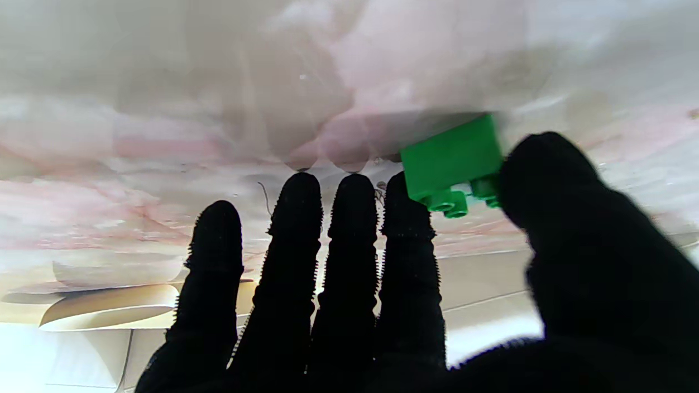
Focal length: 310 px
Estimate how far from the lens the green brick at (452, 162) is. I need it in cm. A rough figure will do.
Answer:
The camera is 10 cm from the green brick at (452, 162).
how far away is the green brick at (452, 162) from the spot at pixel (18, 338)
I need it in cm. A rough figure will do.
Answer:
They're about 59 cm apart.
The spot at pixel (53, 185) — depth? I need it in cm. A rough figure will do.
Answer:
Roughly 12 cm.
